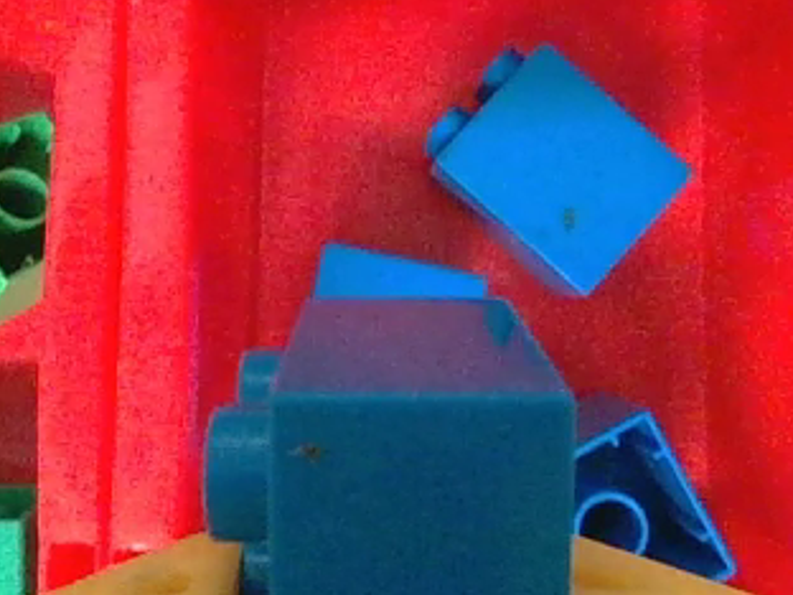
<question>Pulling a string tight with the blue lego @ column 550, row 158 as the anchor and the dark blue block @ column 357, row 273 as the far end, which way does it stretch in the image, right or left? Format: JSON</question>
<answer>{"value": "left"}</answer>
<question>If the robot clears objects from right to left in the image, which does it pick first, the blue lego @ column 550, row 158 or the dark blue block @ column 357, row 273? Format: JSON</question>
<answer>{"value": "the blue lego"}</answer>
